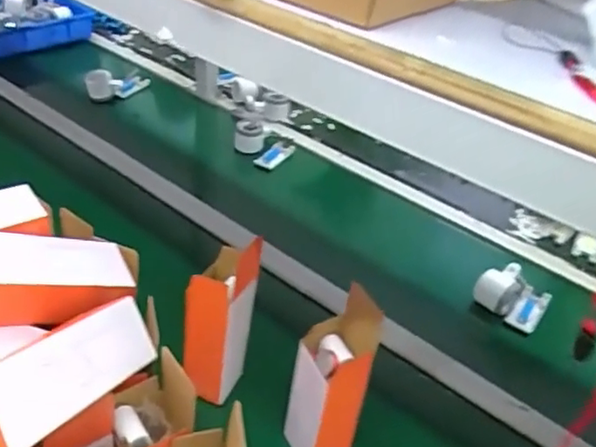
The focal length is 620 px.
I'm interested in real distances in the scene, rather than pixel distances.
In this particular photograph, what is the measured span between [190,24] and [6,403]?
295mm

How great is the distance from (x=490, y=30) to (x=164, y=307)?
3.037ft

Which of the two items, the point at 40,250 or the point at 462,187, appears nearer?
the point at 40,250

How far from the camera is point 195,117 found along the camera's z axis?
4.880 feet

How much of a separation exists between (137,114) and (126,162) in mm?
282

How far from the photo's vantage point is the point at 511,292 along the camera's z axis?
0.93 metres

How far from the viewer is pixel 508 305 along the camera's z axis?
0.97 meters

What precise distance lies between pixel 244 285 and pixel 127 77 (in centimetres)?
84.3

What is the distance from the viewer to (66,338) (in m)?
0.47

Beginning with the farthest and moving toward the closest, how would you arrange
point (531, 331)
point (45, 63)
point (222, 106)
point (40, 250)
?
1. point (45, 63)
2. point (222, 106)
3. point (531, 331)
4. point (40, 250)

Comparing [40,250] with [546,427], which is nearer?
[40,250]

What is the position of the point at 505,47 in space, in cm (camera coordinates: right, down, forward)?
(12.3, -10.4, 37.2)

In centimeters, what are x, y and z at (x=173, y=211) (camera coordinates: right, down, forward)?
(-23.2, -2.2, 113.6)

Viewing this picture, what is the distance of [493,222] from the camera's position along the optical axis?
1.17 metres

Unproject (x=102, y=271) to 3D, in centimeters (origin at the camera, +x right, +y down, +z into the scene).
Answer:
(-20.0, 5.0, 62.1)

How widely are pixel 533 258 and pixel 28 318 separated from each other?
0.86 m

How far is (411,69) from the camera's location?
340 millimetres

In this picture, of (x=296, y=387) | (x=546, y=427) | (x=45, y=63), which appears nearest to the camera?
(x=296, y=387)

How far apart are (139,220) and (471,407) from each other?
70.9cm

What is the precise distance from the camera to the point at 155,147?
1591 millimetres

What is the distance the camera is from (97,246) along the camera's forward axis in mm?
626

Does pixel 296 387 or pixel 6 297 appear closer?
pixel 6 297

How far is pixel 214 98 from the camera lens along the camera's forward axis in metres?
1.43
